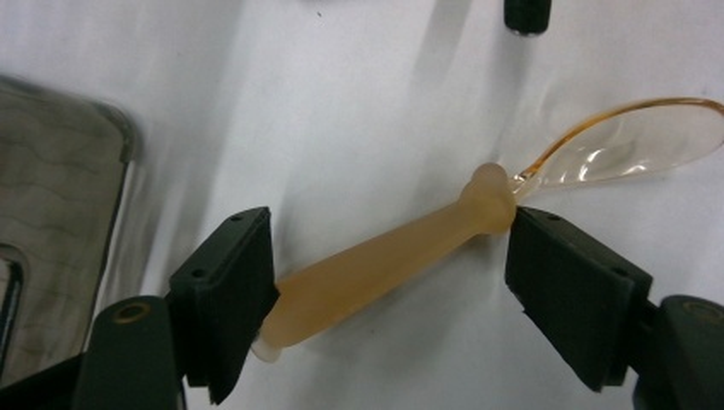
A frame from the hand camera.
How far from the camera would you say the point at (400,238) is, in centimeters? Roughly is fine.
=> Approximately 9 centimeters.
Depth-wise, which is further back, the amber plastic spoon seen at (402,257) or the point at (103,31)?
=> The point at (103,31).
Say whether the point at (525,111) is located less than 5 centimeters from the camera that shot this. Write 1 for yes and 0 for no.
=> 0
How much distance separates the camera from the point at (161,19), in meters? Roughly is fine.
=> Approximately 0.11 meters.
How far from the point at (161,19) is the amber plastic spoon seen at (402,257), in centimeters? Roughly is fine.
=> Approximately 10 centimeters.
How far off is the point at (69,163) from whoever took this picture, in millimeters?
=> Approximately 87 millimeters.
